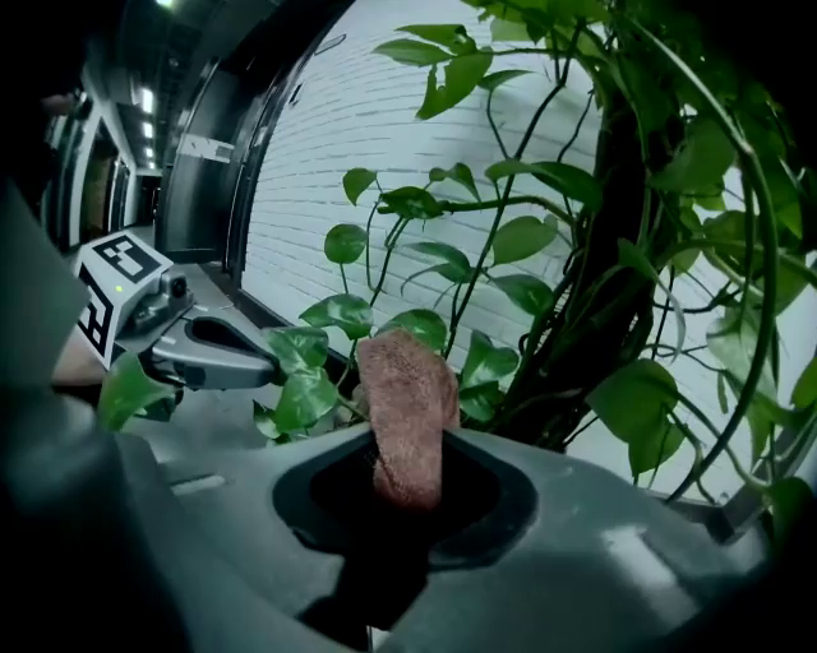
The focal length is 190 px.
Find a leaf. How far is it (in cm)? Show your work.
Position in the image: (347, 311)
Edge pixels: (314, 303), (372, 324)
Size in the image = √((372 − 314)² + (324 − 303)²) = 62 px
Actual size ≈ 6.3 cm
Depth = focal length × actual size / size in the image = 190 × 6.3 / 62 = 19.3 cm
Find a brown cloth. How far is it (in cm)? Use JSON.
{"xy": [410, 387], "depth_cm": 8.8}
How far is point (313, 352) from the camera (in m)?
0.208
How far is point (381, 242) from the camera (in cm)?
58.3
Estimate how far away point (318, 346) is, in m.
0.212
